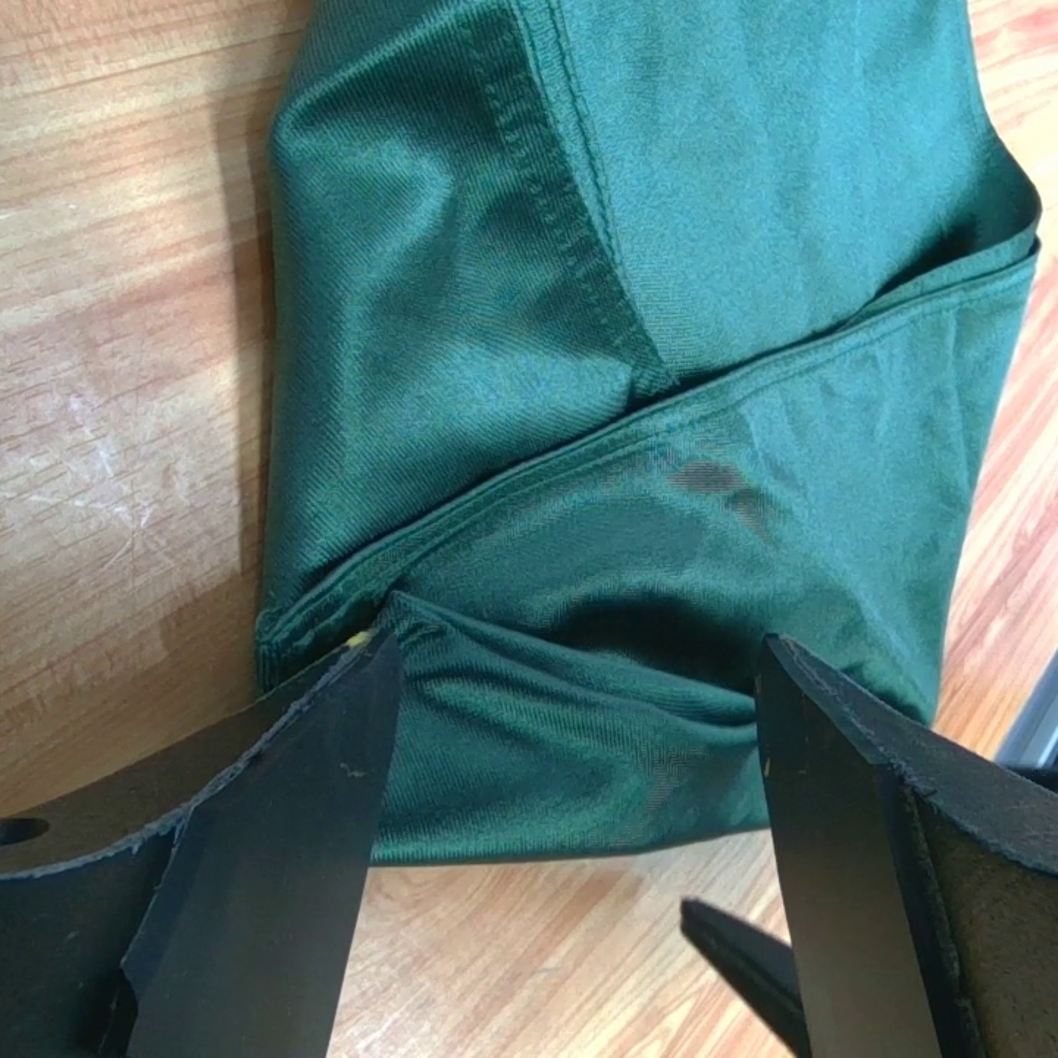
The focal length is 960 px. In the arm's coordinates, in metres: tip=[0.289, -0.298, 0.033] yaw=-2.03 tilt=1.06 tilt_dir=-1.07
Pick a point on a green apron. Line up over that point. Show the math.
Green apron: at (656, 218)
Going straight down, the gripper lands at: (475, 639)
Gap right in the picture ≈ 0.045 m
Gap up in the picture ≈ 0.079 m
Picture right, in the arm's axes = (cos(yaw), sin(yaw)) = (cos(-2.03), sin(-2.03)) = (-0.443, -0.896)
Picture up, in the arm's axes = (-sin(yaw), cos(yaw)) = (0.896, -0.443)
Move = gap right × picture right + gap up × picture up = 0.045 × (-0.443, -0.896) + 0.079 × (0.896, -0.443) = (0.051, -0.075) m
Goal = tip + move = (0.289, -0.298) + (0.051, -0.075) = (0.340, -0.373) m
Length of the move = √(0.051² + (-0.075)²) = 0.091 m
Lined up already (within 0.02 m)? 0.091 ≥ 0.02, so no
